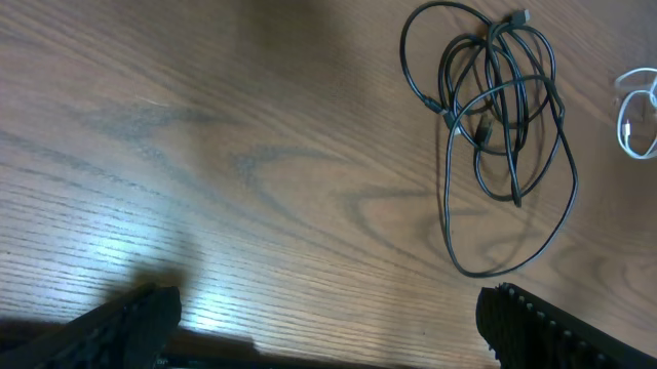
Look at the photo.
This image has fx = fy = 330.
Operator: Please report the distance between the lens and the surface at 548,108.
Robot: 17.0 inches.
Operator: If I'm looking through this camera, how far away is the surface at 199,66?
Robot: 10.7 inches.
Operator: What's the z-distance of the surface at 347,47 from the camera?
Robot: 12.6 inches.
